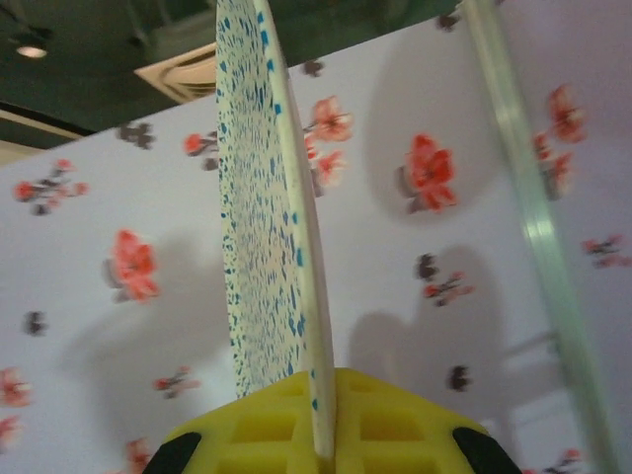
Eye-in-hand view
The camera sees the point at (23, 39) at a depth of 2206 millimetres.
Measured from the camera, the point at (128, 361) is 608 millimetres away.
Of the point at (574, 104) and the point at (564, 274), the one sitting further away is the point at (564, 274).
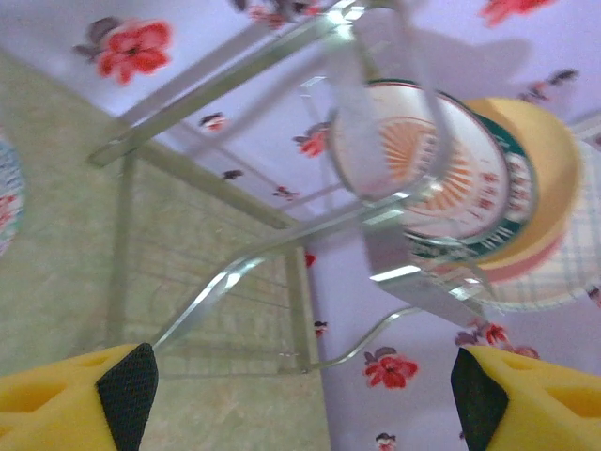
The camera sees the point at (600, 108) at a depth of 674 millimetres.
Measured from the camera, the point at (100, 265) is 441 millimetres away.
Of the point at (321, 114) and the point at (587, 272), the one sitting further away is the point at (321, 114).
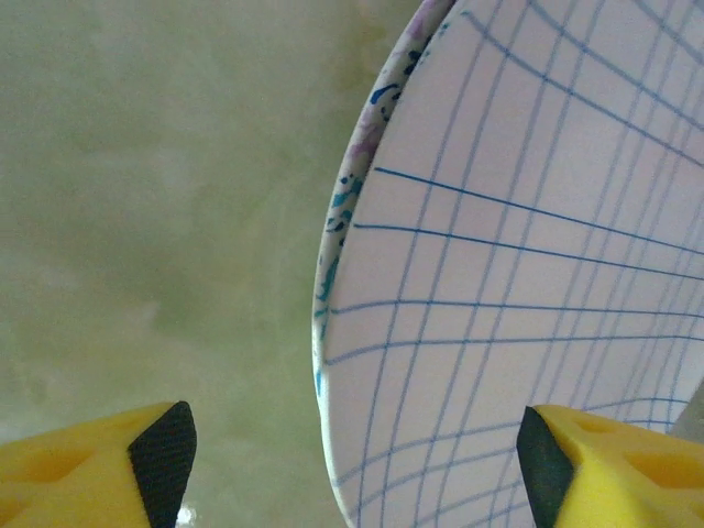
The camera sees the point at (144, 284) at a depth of 99 millimetres.
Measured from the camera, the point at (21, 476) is 66 millimetres away.
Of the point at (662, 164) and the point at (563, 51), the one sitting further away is the point at (662, 164).
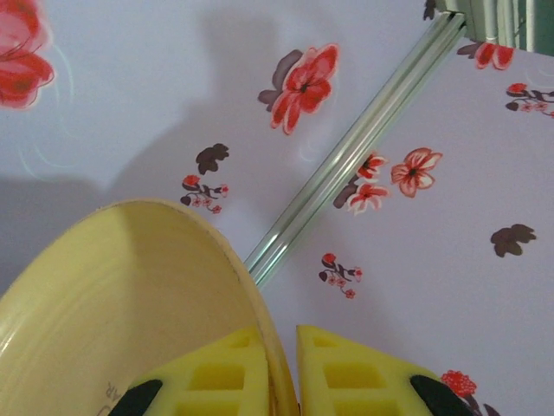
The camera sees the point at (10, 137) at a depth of 267 millimetres.
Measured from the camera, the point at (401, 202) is 436 millimetres away.
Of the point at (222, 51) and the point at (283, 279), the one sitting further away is the point at (283, 279).
